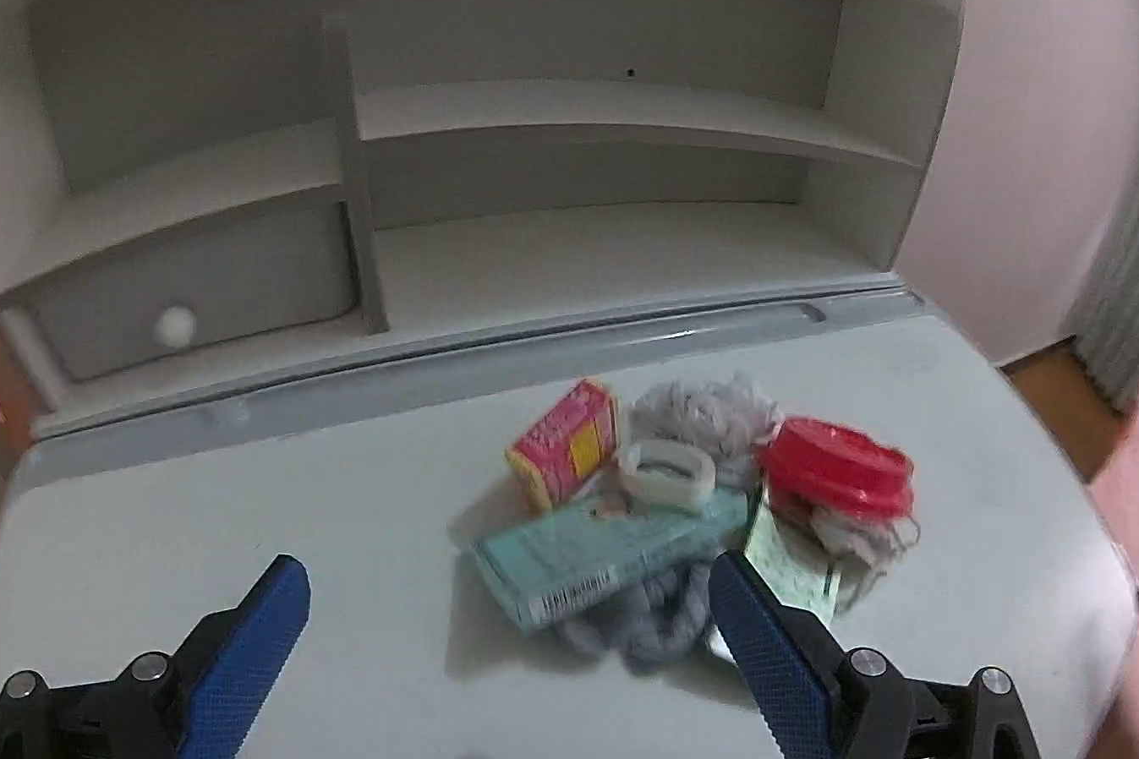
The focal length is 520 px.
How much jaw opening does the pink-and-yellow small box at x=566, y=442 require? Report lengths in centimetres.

5.2cm

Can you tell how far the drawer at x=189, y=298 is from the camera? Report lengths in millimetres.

271mm

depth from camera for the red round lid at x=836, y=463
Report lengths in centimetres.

18.9cm

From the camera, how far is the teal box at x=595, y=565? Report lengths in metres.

0.176m

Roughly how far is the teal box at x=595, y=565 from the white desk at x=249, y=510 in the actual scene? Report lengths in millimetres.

165mm

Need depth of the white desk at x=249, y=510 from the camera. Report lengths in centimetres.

22.9cm

